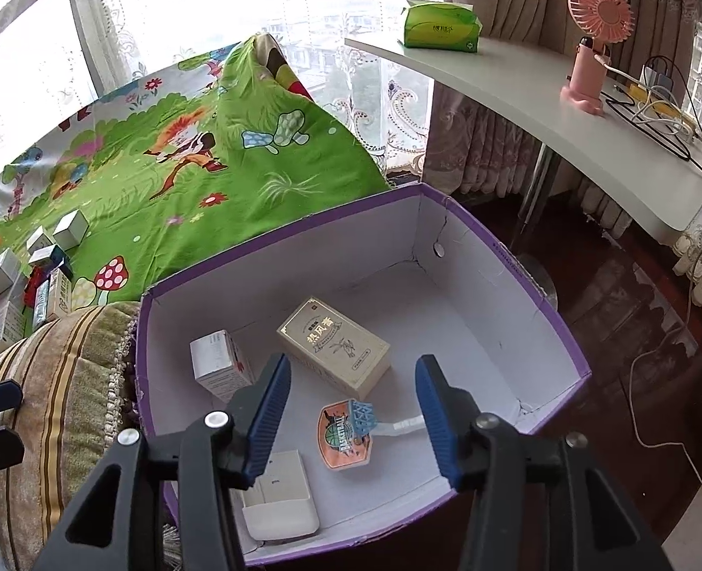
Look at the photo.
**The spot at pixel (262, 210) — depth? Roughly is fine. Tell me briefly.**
About 30 cm from the camera.

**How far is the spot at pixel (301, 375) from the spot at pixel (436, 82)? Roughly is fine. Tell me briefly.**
Just about 85 cm.

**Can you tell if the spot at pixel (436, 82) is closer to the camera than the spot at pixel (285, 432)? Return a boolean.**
False

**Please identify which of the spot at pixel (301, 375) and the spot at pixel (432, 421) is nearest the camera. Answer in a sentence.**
The nearer one is the spot at pixel (432, 421).

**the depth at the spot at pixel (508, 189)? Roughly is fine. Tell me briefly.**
Around 105 cm.

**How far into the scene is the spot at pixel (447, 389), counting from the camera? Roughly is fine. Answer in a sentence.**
The camera is 9 cm from the spot at pixel (447, 389).

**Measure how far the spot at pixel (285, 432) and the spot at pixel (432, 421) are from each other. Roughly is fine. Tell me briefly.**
roughly 22 cm

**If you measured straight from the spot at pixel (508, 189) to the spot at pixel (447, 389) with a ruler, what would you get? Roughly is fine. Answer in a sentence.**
My estimate is 118 cm.

